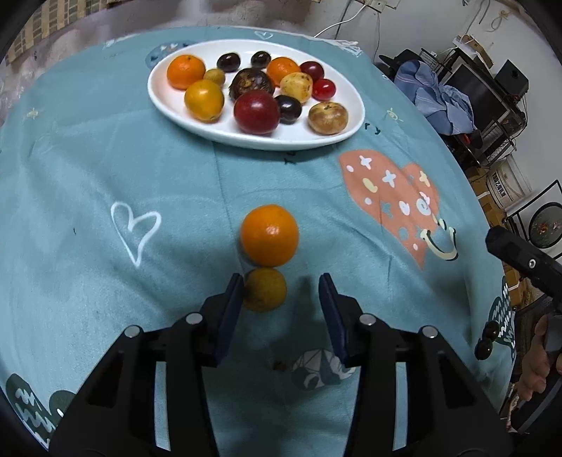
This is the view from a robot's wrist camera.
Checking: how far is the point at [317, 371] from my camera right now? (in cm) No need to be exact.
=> 12
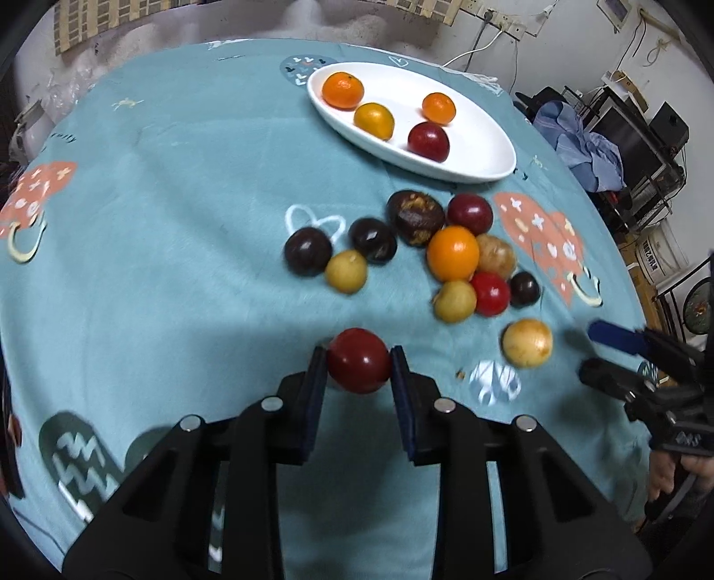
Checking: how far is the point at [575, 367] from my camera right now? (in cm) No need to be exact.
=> 18
